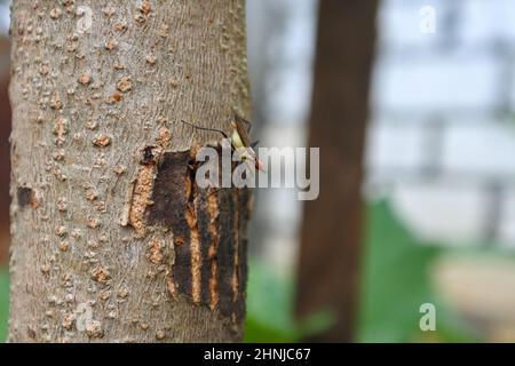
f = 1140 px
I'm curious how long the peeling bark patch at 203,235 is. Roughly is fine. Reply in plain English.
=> Based on the photo, the length of the peeling bark patch at 203,235 is estimated at 4 centimetres.
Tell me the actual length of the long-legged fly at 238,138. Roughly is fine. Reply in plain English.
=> In the real world, the longest dimension of the long-legged fly at 238,138 is about 2 centimetres.
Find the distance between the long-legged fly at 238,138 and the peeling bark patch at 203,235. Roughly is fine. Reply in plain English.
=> Taking depth into account, the long-legged fly at 238,138 and the peeling bark patch at 203,235 are 2 centimetres apart.
